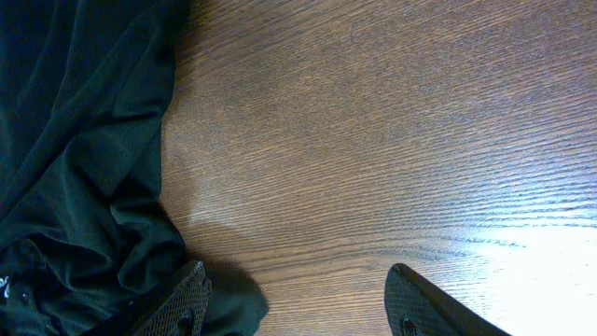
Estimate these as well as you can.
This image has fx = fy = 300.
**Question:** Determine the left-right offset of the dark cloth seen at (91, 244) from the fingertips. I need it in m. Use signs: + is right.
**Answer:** -0.169

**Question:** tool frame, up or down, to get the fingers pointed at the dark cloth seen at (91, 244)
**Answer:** down

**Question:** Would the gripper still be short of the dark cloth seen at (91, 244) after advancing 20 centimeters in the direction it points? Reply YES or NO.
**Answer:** NO

